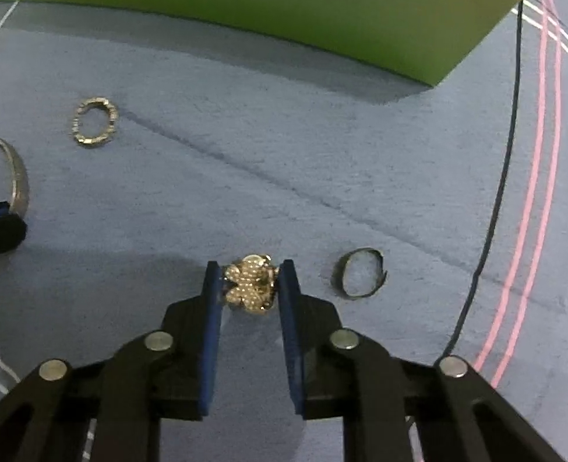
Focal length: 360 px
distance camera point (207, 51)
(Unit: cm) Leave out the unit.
14.3

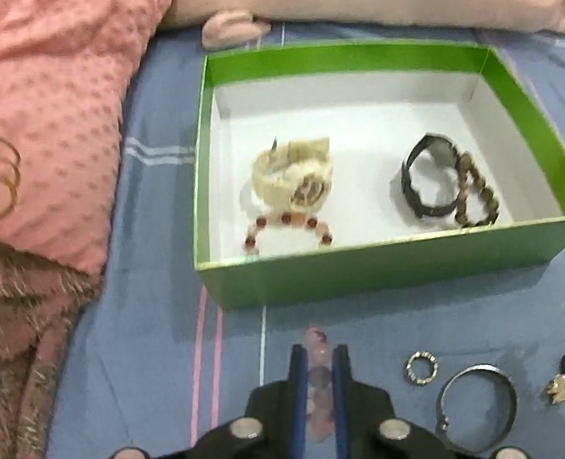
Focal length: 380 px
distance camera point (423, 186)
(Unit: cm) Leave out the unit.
30.7

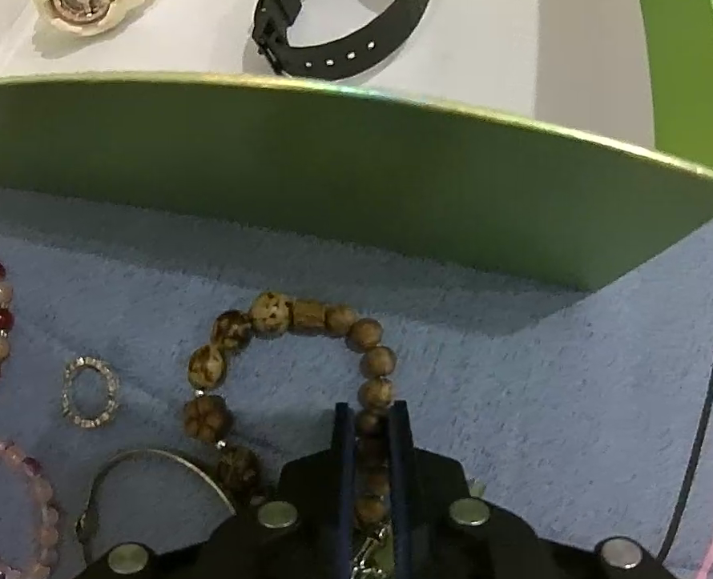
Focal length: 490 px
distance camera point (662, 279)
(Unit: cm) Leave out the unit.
13.4

